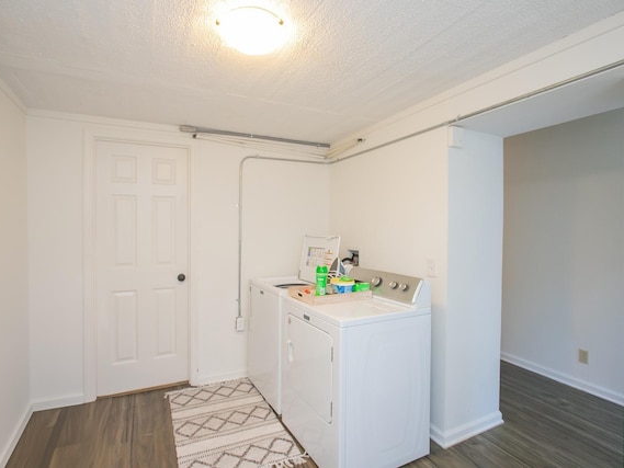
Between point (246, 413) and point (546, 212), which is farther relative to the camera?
point (546, 212)

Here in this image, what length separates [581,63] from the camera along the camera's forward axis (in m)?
1.47

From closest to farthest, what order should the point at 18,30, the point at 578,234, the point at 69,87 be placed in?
the point at 18,30 < the point at 69,87 < the point at 578,234

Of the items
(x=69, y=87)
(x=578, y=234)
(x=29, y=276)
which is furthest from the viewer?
(x=578, y=234)

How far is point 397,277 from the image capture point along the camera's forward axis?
2116 millimetres

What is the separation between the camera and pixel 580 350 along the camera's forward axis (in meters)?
2.81

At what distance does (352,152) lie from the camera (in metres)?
2.99

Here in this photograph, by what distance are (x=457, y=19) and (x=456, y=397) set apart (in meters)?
2.08

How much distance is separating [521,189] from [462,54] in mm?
2130

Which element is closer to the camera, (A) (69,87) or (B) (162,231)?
(A) (69,87)

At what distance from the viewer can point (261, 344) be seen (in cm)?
264

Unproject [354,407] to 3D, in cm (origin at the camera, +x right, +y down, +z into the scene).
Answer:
(21, 87, 170)

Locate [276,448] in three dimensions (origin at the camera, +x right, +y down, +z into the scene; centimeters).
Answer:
(-21, 130, 203)

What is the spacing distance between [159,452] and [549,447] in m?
2.33

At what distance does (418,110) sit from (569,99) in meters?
0.83

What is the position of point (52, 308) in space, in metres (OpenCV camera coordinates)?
(-1.88, 0.54, 2.42)

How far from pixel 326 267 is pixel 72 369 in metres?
2.03

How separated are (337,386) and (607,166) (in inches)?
107

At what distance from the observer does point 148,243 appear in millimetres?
2760

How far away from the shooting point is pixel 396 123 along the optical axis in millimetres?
2467

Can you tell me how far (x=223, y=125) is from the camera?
2.72m

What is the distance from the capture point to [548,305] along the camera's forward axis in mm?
3043
